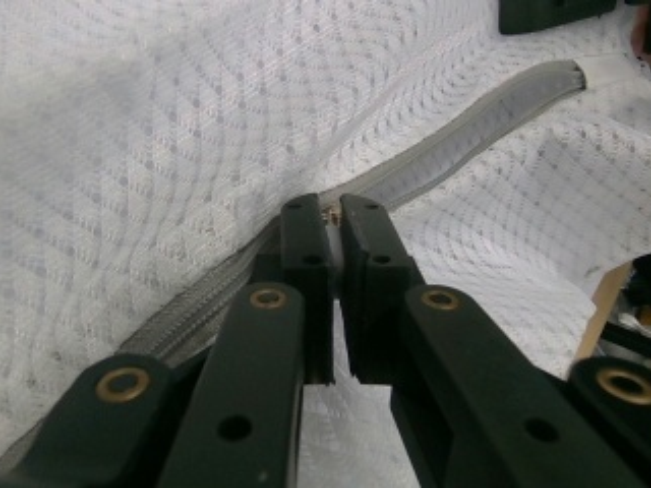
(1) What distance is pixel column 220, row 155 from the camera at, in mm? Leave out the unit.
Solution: 124
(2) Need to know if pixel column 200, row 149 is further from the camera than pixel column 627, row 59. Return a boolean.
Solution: False
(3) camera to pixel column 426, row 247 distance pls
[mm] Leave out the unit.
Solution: 158
